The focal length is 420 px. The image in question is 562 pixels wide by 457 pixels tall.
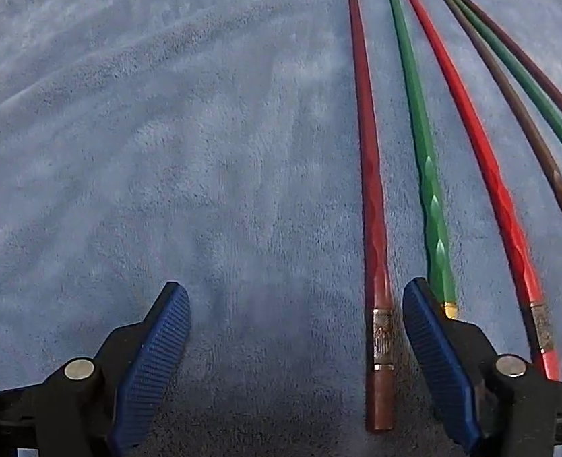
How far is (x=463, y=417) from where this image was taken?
69 millimetres

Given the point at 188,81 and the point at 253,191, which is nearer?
the point at 253,191

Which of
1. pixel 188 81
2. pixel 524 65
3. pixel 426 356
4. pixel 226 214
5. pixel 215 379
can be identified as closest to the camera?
pixel 426 356

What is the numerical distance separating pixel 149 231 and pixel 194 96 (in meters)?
0.064

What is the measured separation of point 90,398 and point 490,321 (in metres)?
0.126

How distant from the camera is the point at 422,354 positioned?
10.3cm

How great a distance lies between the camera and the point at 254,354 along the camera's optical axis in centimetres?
12.5

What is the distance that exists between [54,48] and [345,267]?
0.182 metres

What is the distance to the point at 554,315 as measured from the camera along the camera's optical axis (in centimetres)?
13.3

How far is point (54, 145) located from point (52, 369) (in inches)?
3.59

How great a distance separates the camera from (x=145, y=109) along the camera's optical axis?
6.46 inches

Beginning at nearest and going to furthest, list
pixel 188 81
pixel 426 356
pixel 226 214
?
pixel 426 356
pixel 226 214
pixel 188 81

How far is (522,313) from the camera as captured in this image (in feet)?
0.436

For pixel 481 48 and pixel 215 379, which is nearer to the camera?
pixel 215 379

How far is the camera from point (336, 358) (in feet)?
0.413

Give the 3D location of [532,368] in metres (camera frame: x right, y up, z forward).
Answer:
(0.052, -0.031, 0.073)

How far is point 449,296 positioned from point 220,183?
91 millimetres

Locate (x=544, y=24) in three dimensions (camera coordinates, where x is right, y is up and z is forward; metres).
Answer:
(0.185, 0.136, 0.220)

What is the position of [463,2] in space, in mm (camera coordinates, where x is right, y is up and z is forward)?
(118, 143, 219)

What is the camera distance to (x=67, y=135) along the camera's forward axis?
0.157 m

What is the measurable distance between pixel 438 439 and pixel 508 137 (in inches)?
5.30

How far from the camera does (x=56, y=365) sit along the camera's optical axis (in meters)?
0.118
